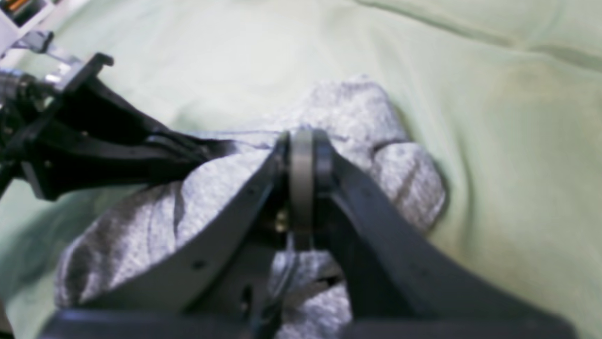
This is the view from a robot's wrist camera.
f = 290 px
> How far off is the point at column 367, row 263 from whoever took this picture?
Options: 97mm | 67mm
67mm
> How far off is the point at column 453, row 225 from whoever took this picture?
Options: 96mm | 48mm | 191mm | 24mm
191mm
> How far off is the point at column 418, row 24 from whoever took this picture?
Options: 280mm | 156mm
280mm
> How far off is the point at column 9, row 128 from whoever took this picture?
Options: 44mm | 73mm | 121mm | 201mm
201mm
> How far off is the point at column 267, row 114 from whoever took this picture?
Options: 504mm | 285mm
285mm
> How far off is the point at column 215, row 229 from whoever took this picture?
Options: 70mm | 37mm
70mm
> What is the distance between the camera and the point at column 416, row 256?
Options: 60mm | 120mm
60mm
